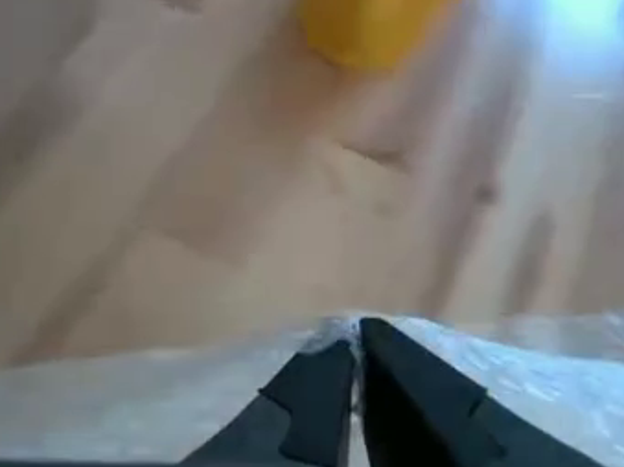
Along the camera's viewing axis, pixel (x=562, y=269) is 11 in out.
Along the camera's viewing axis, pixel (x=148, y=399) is 8 in out.
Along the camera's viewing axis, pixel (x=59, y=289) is 8 in out.
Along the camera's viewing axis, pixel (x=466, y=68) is 12 in out.
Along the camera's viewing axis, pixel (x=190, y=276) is 9 in out.
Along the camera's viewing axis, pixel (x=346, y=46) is 11 in out.
